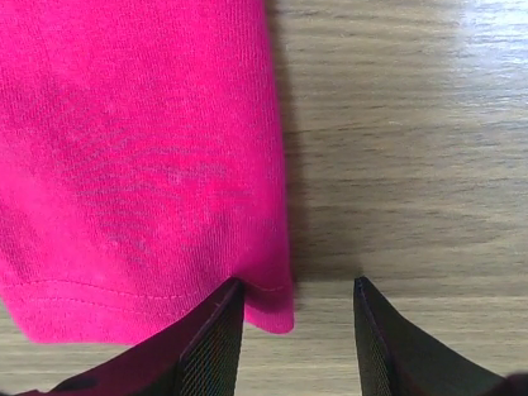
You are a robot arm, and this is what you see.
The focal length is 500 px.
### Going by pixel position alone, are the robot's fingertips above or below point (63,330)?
The robot's fingertips appear above point (63,330) in the photo.

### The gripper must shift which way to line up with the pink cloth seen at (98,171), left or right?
From what I can see, left.

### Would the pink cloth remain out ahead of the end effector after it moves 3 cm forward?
Nope

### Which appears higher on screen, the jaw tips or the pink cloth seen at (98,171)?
In the camera image, the pink cloth seen at (98,171) appears higher than the jaw tips.

